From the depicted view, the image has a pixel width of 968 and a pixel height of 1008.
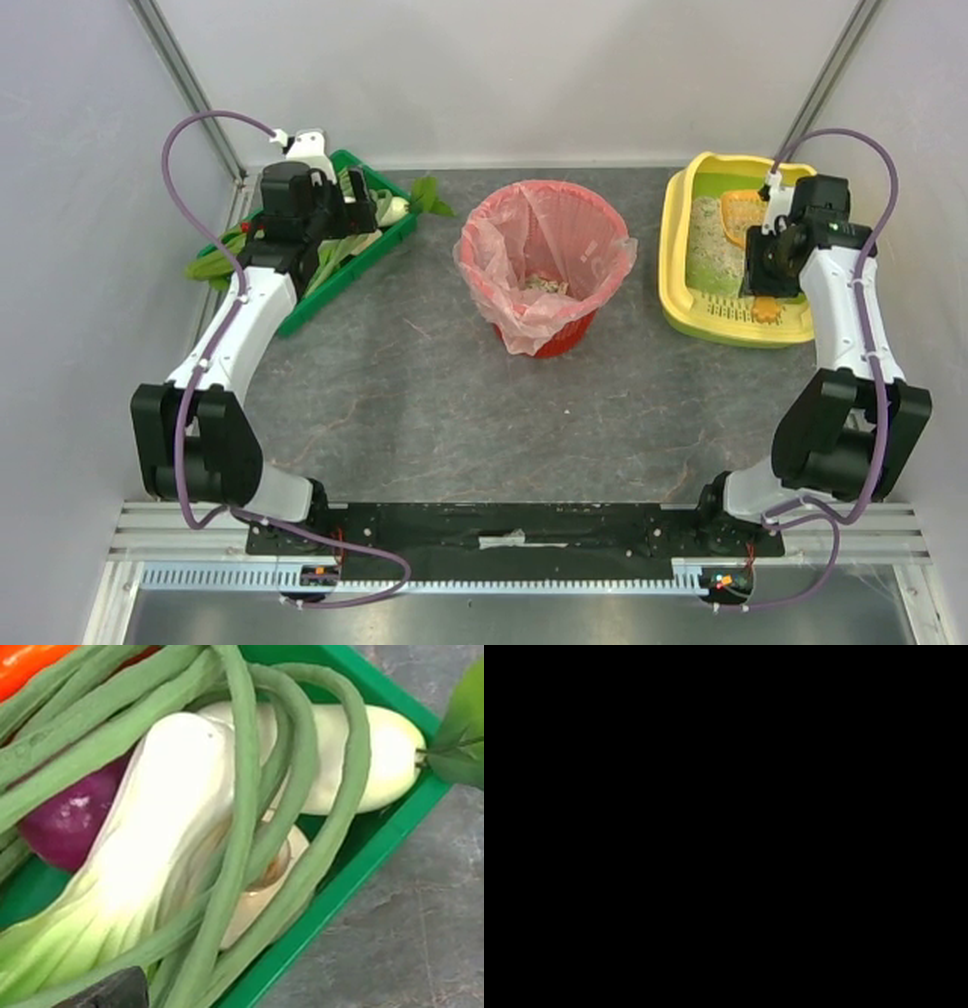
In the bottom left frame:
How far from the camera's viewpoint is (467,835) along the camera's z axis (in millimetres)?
388

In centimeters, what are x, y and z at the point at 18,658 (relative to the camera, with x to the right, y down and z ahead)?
(-11.2, -8.4, 38.0)

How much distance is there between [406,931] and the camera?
36.8 centimetres

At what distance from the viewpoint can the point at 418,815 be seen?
0.327 meters

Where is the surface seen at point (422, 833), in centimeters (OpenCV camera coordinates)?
(10.4, 0.4, 38.9)

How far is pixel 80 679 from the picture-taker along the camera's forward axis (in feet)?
1.214

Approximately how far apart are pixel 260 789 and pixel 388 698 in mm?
97

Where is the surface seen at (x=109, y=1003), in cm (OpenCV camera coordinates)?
(-2.4, 3.3, 12.8)

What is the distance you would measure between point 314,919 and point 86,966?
99 mm

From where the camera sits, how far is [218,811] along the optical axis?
0.295 meters

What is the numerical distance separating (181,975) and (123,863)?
2.24 inches

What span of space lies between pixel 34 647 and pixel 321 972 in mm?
224

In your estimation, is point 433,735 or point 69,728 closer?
point 69,728

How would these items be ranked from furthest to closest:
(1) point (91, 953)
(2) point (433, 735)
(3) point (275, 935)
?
(2) point (433, 735) > (3) point (275, 935) > (1) point (91, 953)

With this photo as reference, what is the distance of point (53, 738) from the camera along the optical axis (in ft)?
0.941

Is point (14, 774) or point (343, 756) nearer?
point (14, 774)

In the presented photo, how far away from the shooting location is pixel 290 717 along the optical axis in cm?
31.7

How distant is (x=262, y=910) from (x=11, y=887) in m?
0.145

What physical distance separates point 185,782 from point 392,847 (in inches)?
3.99

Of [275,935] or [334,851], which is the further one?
[275,935]

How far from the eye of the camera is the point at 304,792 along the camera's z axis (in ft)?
0.959

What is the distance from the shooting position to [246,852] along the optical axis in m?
0.269

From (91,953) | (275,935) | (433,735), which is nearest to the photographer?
(91,953)
